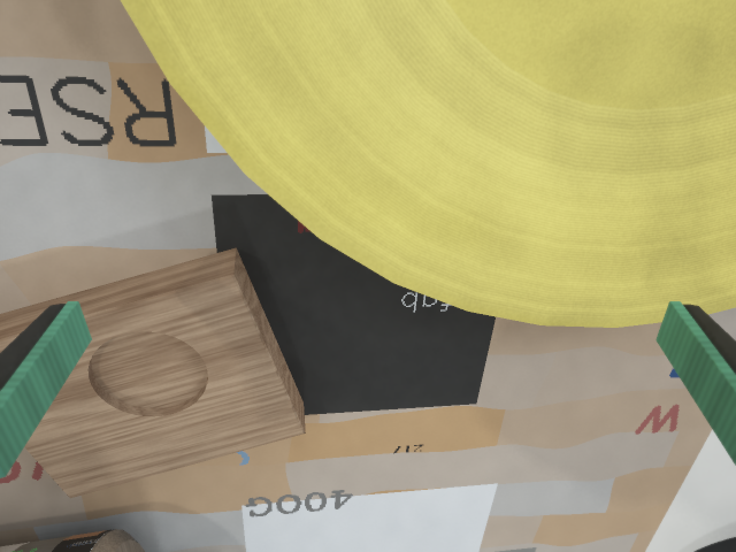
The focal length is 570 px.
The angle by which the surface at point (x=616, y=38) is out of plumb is 90°.
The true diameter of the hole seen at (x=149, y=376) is 0.031 metres.
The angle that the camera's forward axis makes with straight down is 34°.
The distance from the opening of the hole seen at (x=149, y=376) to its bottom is 0.003 metres.
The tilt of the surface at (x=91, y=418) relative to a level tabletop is 0°.
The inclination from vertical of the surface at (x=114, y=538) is 29°.
